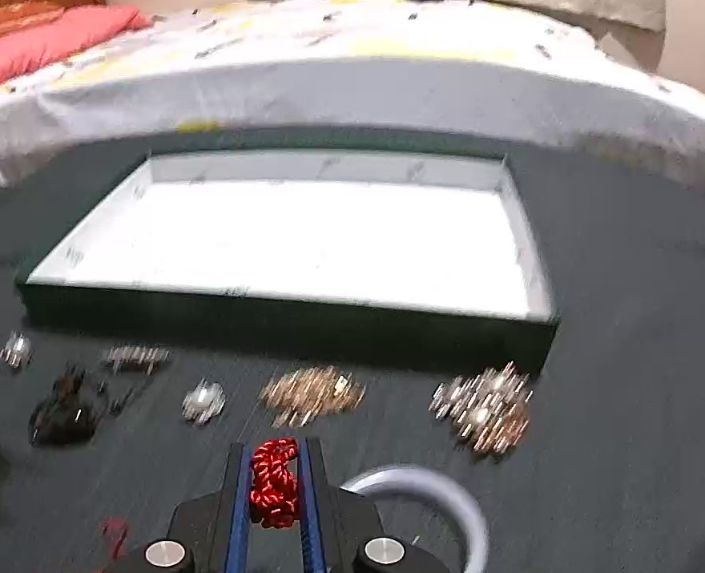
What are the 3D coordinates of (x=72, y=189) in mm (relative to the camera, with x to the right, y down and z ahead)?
(-297, -112, 463)

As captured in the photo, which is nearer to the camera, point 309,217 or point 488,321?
point 488,321

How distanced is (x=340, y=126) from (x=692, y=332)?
471 mm

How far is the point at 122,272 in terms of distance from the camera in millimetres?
324

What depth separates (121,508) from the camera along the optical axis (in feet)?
0.591

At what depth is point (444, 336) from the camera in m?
0.244

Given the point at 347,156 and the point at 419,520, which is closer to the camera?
the point at 419,520

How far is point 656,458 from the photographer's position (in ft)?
0.648

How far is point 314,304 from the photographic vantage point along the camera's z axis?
24.2 cm

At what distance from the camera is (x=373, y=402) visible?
232 mm

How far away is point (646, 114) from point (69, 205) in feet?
2.238

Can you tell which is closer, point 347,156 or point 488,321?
point 488,321

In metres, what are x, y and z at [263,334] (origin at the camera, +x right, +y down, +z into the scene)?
(-0.047, 0.026, 0.260)

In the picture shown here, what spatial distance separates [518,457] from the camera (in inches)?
8.06

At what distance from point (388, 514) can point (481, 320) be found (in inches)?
4.02

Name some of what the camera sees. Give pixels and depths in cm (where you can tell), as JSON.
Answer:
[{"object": "red knotted cord charm", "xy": [273, 482]}, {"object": "black pendant", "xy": [65, 417], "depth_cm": 20.6}, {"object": "small silver brooch", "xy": [205, 402], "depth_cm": 22.4}, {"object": "pearl brooch", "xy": [485, 409], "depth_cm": 21.1}]

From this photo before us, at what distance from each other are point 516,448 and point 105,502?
0.617 ft

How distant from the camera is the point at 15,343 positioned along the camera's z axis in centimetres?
24.7
